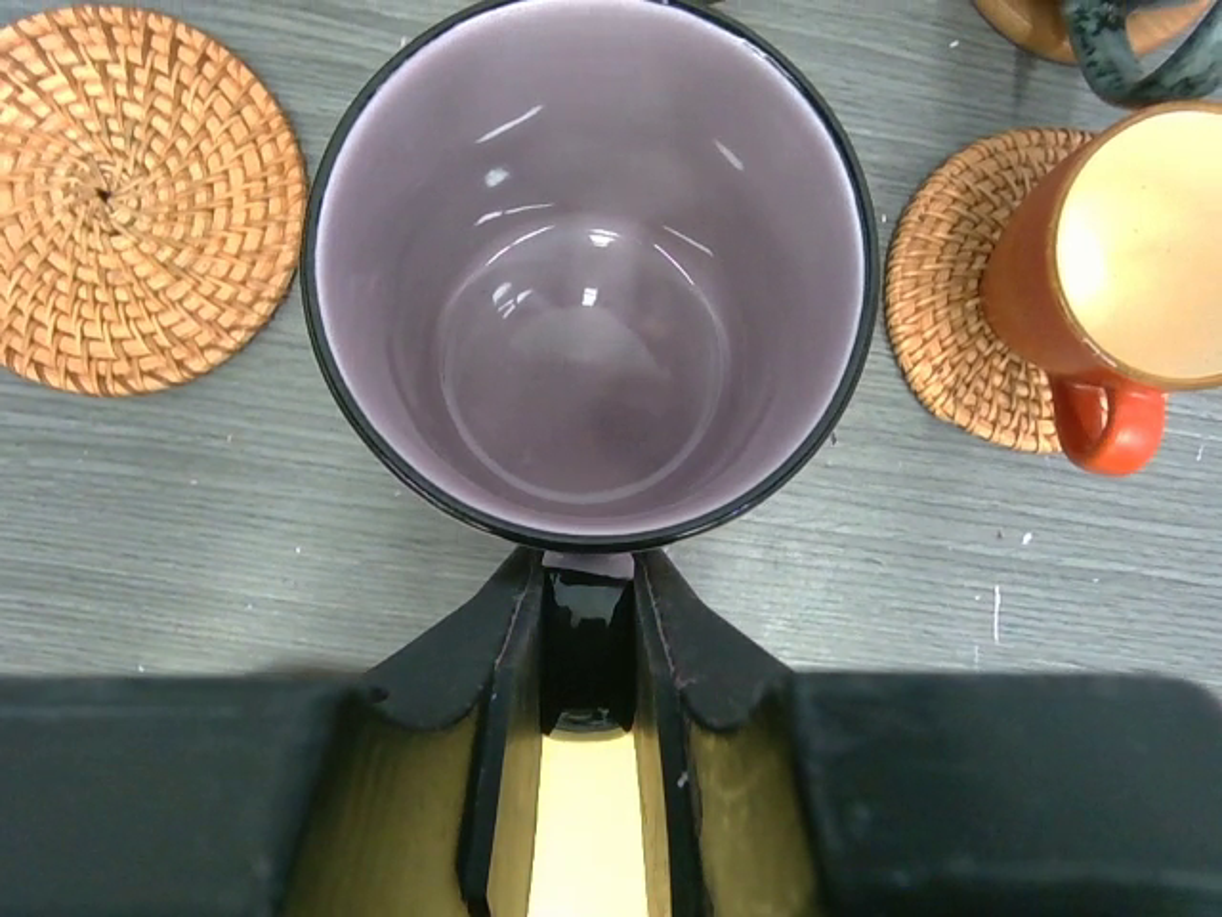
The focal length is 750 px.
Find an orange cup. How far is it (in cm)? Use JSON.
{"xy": [1127, 249], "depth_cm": 17.0}
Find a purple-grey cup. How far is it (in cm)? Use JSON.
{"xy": [583, 287], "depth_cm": 15.8}
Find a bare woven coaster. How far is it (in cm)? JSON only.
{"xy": [144, 191], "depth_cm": 20.6}
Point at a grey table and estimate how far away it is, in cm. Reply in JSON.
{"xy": [191, 516], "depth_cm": 21.4}
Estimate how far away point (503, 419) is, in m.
0.15
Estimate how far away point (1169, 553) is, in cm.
23.4
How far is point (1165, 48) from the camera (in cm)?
23.0
